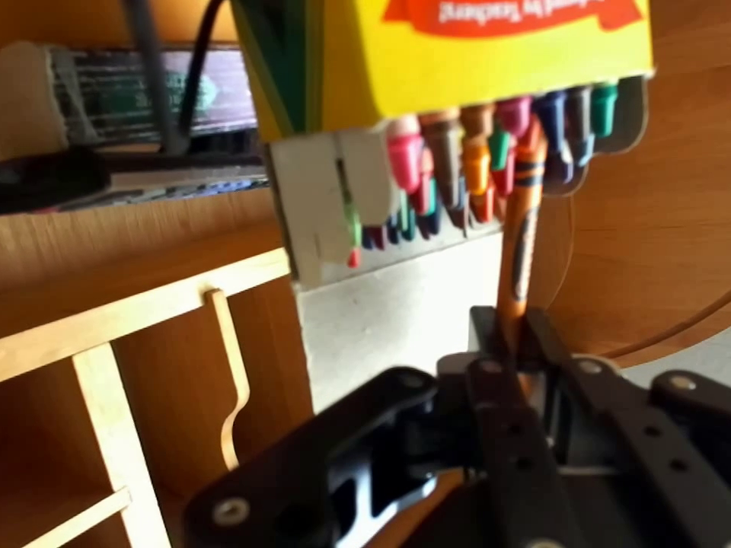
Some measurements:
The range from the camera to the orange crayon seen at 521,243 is 0.135 m.
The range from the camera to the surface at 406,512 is 0.116 m.
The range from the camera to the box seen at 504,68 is 0.095 m.
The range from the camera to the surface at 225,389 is 0.330 m.
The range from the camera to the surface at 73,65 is 0.140 m.
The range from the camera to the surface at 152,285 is 0.301 m.
